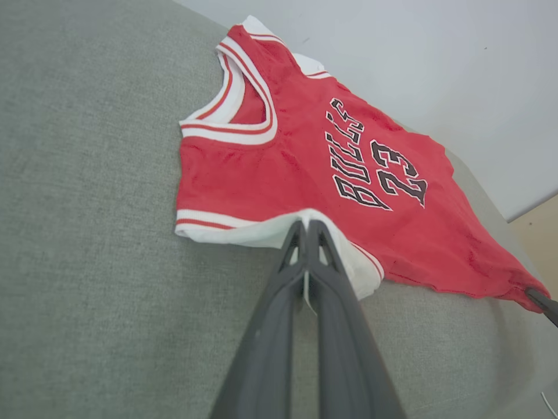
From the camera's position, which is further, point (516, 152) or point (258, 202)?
point (516, 152)

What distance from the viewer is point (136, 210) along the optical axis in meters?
0.17

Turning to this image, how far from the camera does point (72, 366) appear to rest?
5.10 inches

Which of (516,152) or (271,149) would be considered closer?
(271,149)

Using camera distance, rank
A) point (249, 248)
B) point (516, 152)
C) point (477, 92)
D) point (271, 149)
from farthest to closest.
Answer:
point (516, 152)
point (477, 92)
point (271, 149)
point (249, 248)

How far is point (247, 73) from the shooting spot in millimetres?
295

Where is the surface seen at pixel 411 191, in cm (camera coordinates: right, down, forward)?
(16.4, -2.2, 33.6)

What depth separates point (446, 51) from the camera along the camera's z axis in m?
0.63

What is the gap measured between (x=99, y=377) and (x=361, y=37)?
2.273 ft

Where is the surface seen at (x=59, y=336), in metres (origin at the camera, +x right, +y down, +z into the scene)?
(-0.103, 0.059, 0.132)

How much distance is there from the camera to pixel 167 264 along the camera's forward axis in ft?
0.55

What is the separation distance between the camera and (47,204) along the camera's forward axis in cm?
15.5

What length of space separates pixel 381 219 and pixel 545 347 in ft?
1.16

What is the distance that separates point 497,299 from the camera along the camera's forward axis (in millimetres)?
337

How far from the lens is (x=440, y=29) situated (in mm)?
593

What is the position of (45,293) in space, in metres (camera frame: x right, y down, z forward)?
(-0.112, 0.040, 0.137)

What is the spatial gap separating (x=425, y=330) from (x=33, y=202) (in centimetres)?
30.7

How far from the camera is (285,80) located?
0.33m

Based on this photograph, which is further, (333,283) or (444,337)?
(444,337)

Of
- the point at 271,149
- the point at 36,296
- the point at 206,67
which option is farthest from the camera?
the point at 206,67

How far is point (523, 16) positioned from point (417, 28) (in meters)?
0.26

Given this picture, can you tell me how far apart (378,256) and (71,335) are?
0.711ft

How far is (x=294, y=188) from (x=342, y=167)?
75 mm
